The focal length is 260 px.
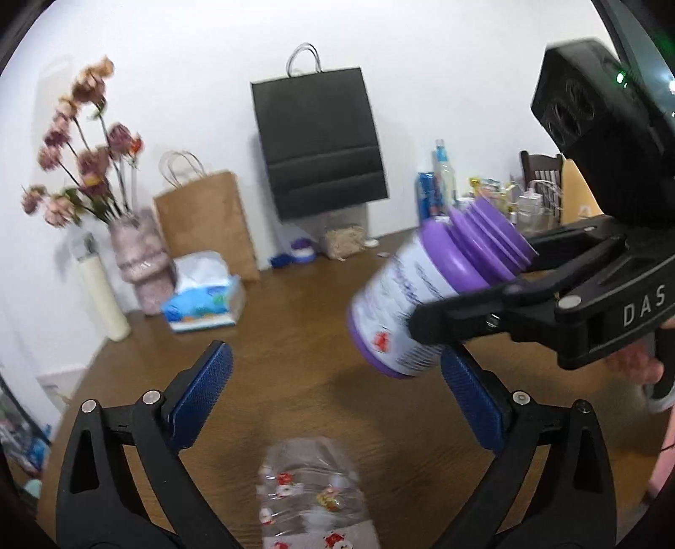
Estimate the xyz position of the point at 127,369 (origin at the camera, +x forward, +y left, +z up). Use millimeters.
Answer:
(309, 354, -168)

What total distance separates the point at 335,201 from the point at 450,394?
437mm

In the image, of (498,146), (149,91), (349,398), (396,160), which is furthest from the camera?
(498,146)

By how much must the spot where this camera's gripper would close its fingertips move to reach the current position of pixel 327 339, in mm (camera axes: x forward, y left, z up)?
(209, 12, -58)

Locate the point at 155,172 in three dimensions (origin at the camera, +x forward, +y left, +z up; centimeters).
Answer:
(49.5, 44.5, 24.1)

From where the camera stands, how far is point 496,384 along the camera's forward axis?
7.2 cm

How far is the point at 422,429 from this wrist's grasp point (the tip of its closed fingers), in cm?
13.9

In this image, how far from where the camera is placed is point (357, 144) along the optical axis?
20.12 inches

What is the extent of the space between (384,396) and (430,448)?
75mm

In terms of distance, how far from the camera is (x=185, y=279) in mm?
441

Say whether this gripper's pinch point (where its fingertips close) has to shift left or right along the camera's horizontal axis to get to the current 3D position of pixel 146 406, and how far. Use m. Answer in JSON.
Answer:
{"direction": "left", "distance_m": 0.061}

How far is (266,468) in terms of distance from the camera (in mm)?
123

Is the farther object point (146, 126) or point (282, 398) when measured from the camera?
point (146, 126)

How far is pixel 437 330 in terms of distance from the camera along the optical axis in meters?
0.10

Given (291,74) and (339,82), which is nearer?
(339,82)

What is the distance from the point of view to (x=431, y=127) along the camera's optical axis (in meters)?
0.69

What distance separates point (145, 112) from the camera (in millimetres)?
429

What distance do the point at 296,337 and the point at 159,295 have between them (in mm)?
381

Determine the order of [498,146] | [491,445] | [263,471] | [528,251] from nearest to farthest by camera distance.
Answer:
1. [491,445]
2. [528,251]
3. [263,471]
4. [498,146]

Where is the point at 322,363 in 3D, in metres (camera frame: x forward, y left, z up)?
(0.296, 0.016, -0.111)

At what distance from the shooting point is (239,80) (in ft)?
1.60

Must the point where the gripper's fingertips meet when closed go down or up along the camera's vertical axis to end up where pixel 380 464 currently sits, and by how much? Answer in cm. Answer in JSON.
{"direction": "down", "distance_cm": 12.0}

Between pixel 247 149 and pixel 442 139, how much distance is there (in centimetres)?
59.6

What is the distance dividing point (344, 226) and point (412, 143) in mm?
357

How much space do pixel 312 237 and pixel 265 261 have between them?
140 millimetres

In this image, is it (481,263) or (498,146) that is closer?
(481,263)

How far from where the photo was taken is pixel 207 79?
0.46 meters
